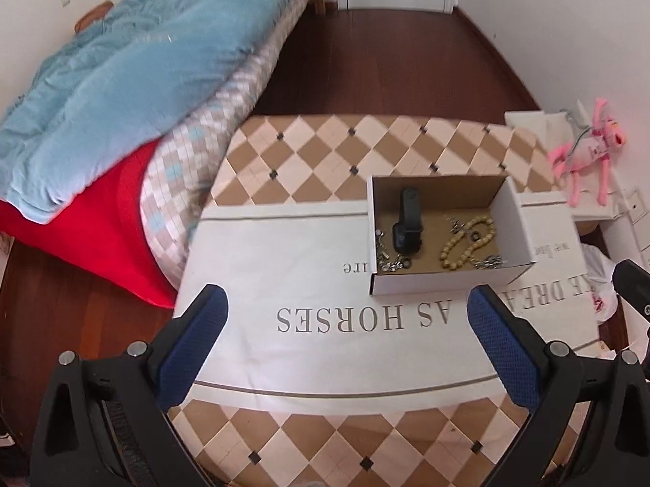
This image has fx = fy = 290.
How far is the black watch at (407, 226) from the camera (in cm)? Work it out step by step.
Physical size ≈ 8.3 cm
Opposite edges: (407, 187), (407, 255)
Size in the image = 255 − 187 = 68 px
Depth = focal length × physical size / size in the image = 290 × 8.3 / 68 = 35.4 cm
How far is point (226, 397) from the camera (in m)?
0.258
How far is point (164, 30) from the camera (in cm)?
43.3
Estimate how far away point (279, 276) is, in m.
0.346
